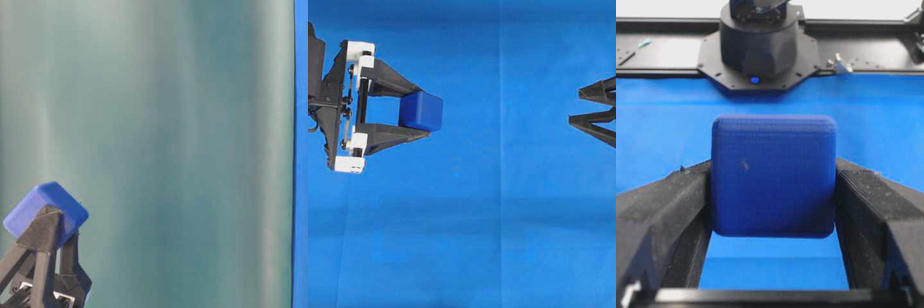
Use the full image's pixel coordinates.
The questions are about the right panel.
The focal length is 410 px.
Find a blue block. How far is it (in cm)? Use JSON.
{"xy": [774, 175], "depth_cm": 13.8}
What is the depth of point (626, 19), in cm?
75.5
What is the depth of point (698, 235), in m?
0.14
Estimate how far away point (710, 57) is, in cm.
65.3
